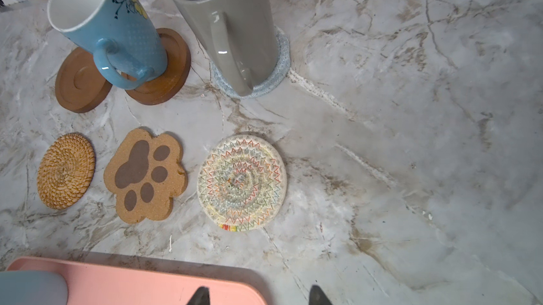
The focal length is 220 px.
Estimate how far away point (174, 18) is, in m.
0.33
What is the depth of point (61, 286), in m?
0.28
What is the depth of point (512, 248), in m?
0.18
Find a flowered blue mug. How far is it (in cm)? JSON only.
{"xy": [96, 12], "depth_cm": 20.2}
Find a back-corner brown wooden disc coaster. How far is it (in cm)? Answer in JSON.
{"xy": [81, 86], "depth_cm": 34.3}
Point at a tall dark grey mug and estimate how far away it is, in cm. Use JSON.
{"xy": [225, 11], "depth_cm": 16.8}
